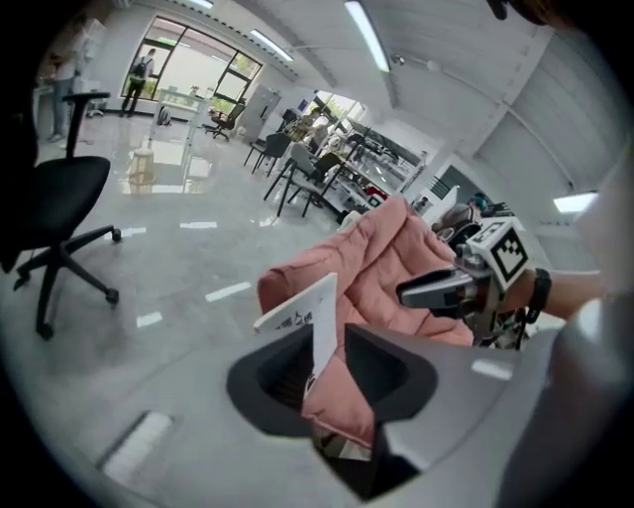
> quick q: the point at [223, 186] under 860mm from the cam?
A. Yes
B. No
B
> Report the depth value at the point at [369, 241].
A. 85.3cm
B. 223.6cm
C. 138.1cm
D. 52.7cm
D
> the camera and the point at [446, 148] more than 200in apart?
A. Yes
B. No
B
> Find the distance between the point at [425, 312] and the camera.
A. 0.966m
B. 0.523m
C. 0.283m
B
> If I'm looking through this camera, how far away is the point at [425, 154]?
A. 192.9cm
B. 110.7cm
A
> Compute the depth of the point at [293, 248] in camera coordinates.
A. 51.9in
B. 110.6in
A
